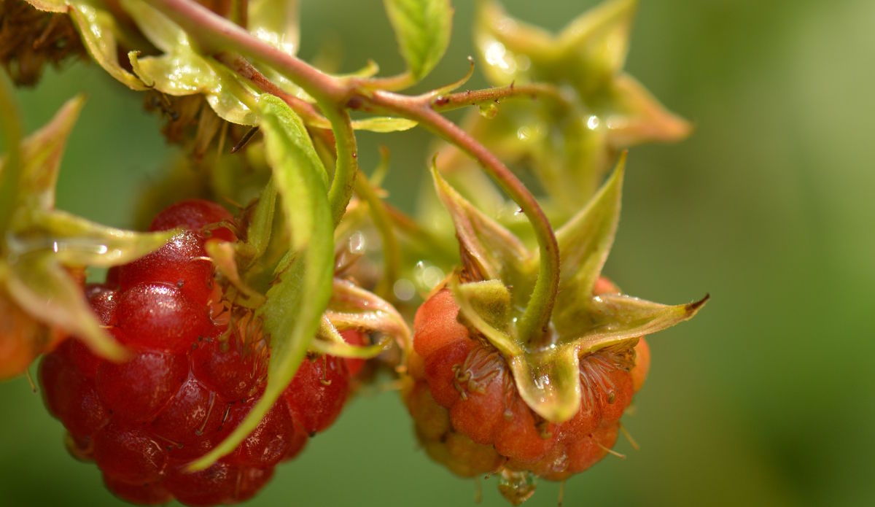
the raspberry at (496, 410) to pixel (29, 264) dist:
1 in
the raspberry at (496, 410) depth:
3 in
range to pixel (395, 87):
3 in
